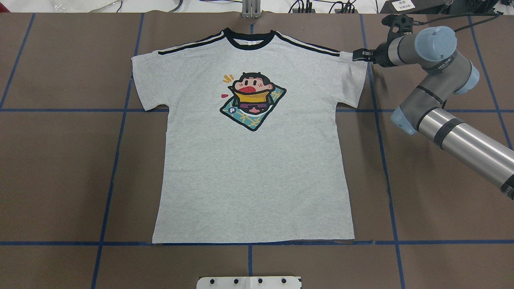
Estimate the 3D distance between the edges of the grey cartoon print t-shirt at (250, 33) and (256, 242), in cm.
70.2
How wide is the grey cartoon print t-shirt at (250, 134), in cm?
53.0
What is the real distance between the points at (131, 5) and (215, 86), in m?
0.616
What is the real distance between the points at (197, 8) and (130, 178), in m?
0.785
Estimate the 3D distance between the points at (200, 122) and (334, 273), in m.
0.577
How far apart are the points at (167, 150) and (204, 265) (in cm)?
34.9
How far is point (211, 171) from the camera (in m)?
0.822
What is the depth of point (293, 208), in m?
0.785
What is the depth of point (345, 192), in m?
0.800
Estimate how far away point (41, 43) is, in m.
0.982
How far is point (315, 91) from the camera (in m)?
0.924
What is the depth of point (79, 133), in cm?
86.2
